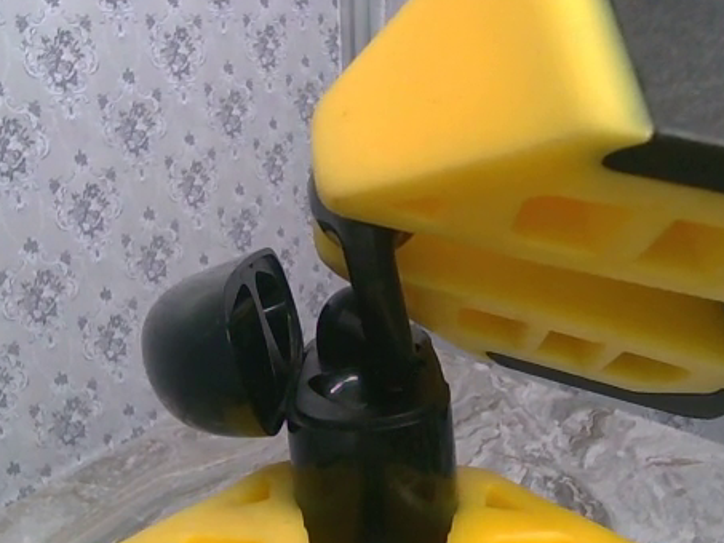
### Guess how far the surface at (x=272, y=277) is from the lens. Use millimetres. Roughly is fine.
Around 95 millimeters.

### Which one is farther, camera-wise: the surface at (x=389, y=417) or the surface at (x=109, y=400)?
The surface at (x=109, y=400).

### How far does the surface at (x=389, y=417) sit from the surface at (x=389, y=107), in millimetres? Roughly is fine.
Around 35 millimeters.

### Tell me the distance between the camera and the surface at (x=491, y=455). Use millimetres. Roughly is fine.
Around 583 millimeters.

